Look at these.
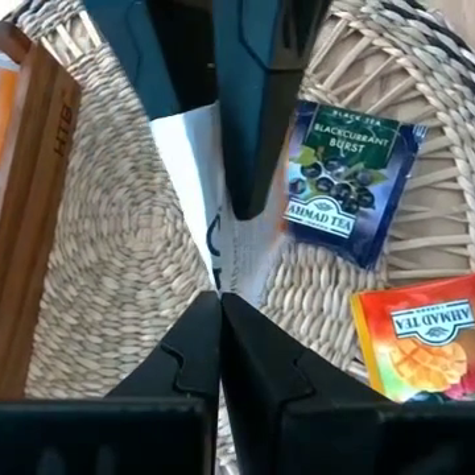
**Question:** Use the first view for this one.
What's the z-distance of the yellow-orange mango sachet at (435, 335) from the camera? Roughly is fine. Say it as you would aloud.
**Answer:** eighteen centimetres

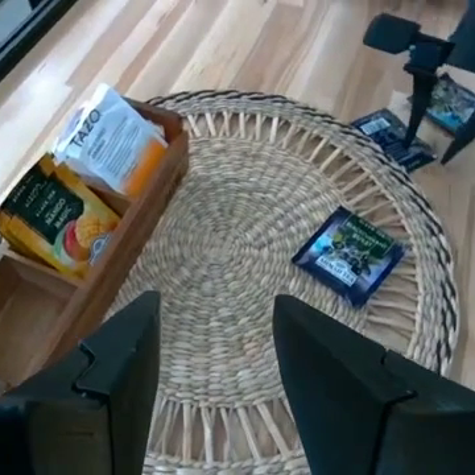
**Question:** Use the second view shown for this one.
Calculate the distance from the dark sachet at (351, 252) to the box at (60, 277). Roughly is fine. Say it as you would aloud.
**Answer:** twenty-two centimetres

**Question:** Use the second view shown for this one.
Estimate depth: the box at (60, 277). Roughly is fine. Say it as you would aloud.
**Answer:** twenty-nine centimetres

